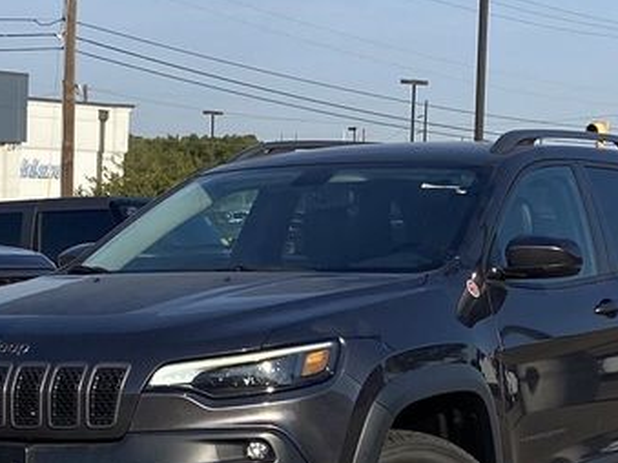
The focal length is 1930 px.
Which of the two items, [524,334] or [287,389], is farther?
[524,334]

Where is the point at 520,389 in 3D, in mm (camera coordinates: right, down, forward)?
(752, 560, 6843)

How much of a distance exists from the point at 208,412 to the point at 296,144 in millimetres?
2696

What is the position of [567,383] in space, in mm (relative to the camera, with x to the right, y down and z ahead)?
(962, 566, 7157)

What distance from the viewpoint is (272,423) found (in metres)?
5.78

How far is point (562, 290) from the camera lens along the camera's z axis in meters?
7.30

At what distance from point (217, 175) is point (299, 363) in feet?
6.88

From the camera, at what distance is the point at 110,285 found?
687 cm

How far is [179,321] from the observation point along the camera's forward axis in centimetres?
605

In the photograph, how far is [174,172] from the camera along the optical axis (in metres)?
76.6

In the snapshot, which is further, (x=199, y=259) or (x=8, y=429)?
(x=199, y=259)

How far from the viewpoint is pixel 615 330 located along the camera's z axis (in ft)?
24.6

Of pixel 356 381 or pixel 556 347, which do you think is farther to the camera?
pixel 556 347

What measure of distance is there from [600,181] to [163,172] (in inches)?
2538

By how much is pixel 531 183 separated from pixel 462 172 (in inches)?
12.1

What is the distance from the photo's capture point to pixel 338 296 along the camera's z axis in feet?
20.7

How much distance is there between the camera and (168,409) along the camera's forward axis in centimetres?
579

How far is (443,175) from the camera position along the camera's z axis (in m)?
7.32

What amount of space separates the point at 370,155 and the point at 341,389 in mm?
1818

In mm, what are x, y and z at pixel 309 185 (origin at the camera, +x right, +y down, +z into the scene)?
(0, -179, 7434)

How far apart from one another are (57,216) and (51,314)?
11.4m
